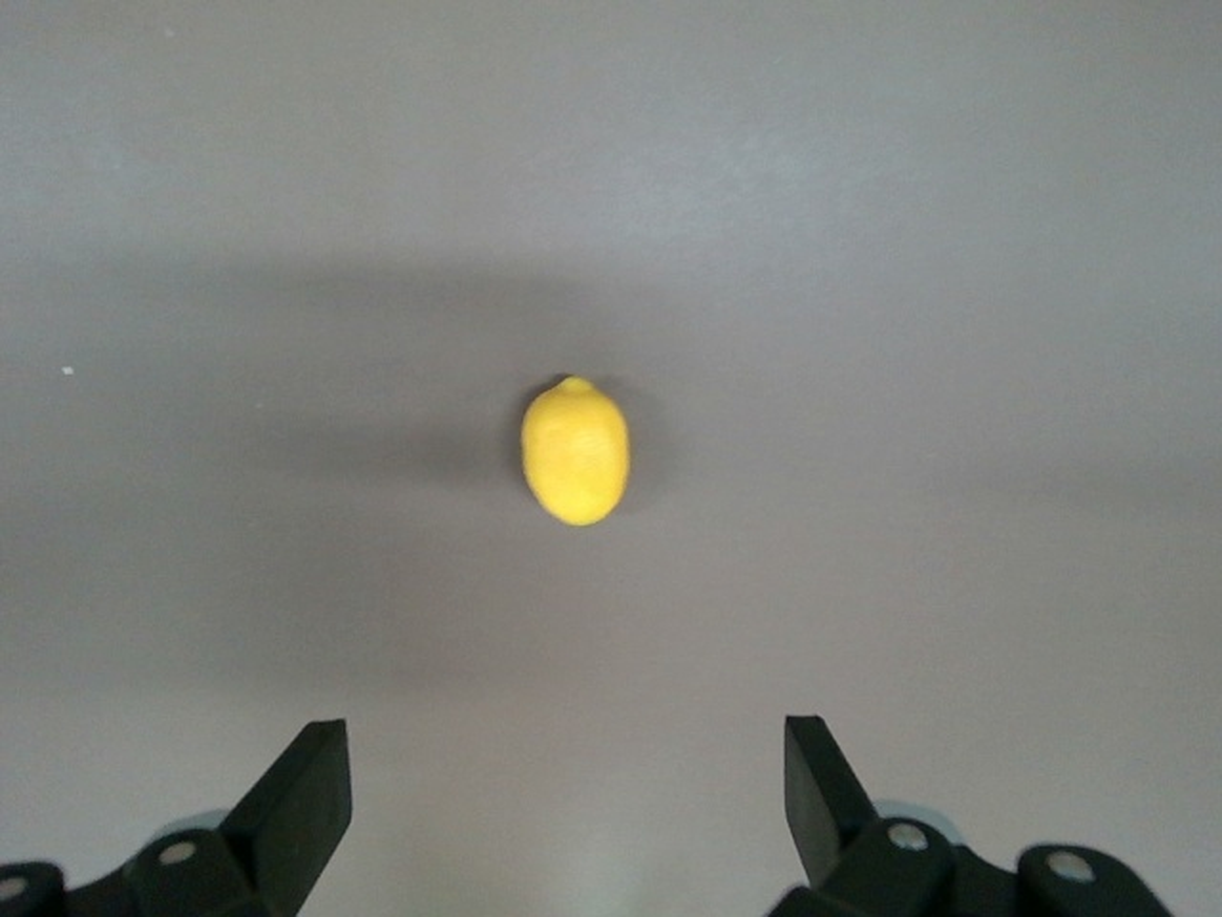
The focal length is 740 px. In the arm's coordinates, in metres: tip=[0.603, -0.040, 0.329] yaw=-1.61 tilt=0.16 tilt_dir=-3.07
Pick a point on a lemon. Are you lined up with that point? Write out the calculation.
Lemon: at (575, 430)
Going straight down, the gripper lands at: (582, 435)
Error right in the picture ≈ -0.004 m
Error up in the picture ≈ 0.003 m
Picture right, in the arm's axes = (cos(yaw), sin(yaw)) = (cos(-1.61), sin(-1.61)) = (-0.039, -0.999)
Picture up, in the arm's axes = (-sin(yaw), cos(yaw)) = (0.999, -0.039)
Move = error right × picture right + error up × picture up = -0.004 × (-0.039, -0.999) + 0.003 × (0.999, -0.039) = (0.003, 0.004) m
Target = tip + move = (0.603, -0.040) + (0.003, 0.004) = (0.606, -0.036) m
Distance to move = √(0.003² + 0.004²) = 0.005 m
Lined up (within 0.02 m)? 0.005 < 0.02, so yes
